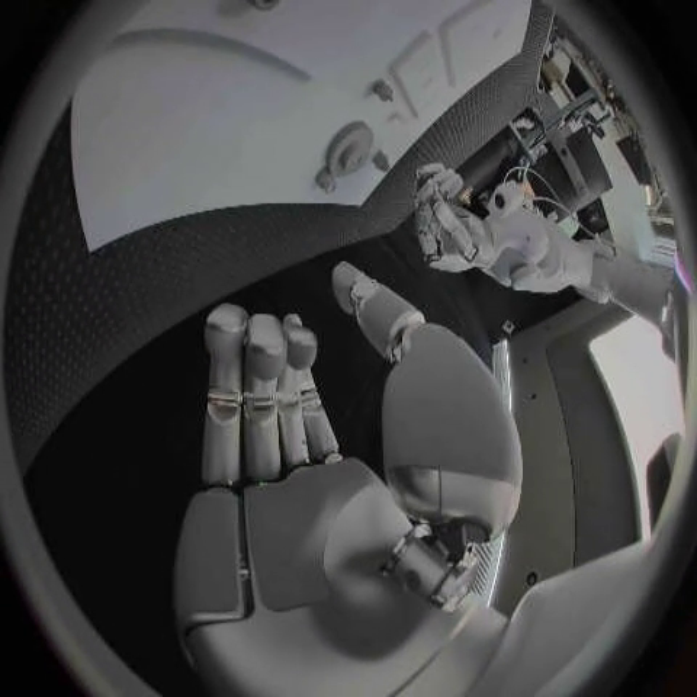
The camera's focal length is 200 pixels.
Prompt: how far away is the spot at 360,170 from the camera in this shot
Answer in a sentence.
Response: Relative to the camera, the spot at 360,170 sits at a depth of 23.7 cm.

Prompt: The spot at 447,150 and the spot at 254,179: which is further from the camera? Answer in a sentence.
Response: Seen from the camera, of the spot at 447,150 and the spot at 254,179 the further one is the spot at 447,150.

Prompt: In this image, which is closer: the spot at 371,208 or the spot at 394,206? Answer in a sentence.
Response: Looking at the spot at 371,208 and the spot at 394,206, the camera sits closer to the spot at 371,208.

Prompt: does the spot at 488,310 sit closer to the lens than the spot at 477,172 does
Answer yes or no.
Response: no

